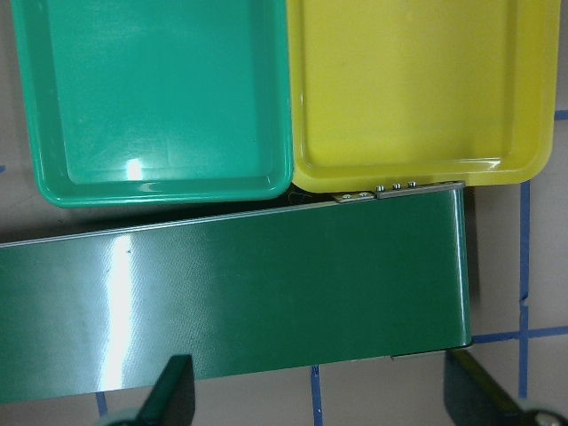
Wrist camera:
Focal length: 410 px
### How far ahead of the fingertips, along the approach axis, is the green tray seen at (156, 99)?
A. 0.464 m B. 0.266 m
B

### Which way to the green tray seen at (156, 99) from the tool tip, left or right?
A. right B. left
B

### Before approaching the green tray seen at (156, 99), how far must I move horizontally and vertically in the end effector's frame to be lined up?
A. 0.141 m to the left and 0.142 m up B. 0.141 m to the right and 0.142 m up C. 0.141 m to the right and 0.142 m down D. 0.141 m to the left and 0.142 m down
A

